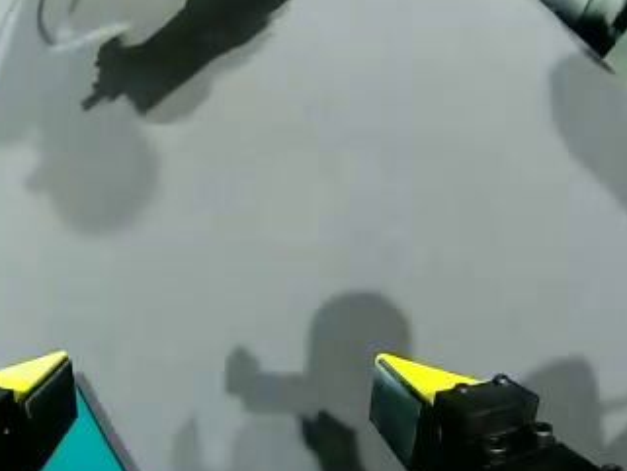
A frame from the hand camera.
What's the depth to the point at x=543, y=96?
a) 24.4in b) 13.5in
b
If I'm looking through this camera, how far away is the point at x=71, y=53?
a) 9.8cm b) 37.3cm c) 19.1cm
b
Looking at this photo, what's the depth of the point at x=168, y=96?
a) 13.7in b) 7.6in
a
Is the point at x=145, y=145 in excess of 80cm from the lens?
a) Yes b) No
b
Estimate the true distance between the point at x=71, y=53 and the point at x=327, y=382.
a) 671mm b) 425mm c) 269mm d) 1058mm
b
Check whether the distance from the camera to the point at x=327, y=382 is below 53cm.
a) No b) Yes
b
